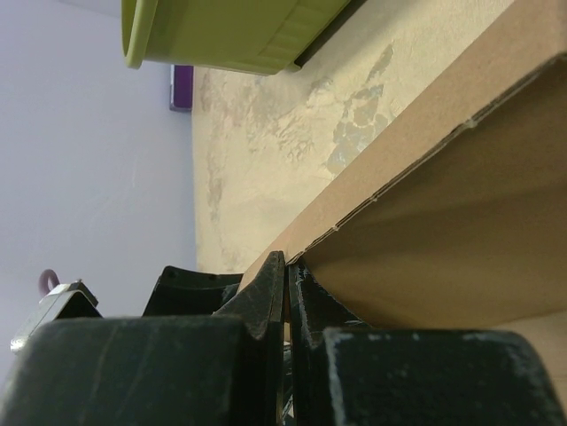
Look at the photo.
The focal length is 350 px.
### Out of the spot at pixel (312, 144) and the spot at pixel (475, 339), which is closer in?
the spot at pixel (475, 339)

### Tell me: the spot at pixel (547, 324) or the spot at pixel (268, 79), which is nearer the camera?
the spot at pixel (547, 324)

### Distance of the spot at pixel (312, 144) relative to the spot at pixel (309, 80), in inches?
2.6 in

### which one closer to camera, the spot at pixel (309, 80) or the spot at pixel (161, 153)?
the spot at pixel (309, 80)

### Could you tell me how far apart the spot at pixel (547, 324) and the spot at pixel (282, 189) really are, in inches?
11.3 in

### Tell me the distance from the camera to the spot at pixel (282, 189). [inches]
16.0 in

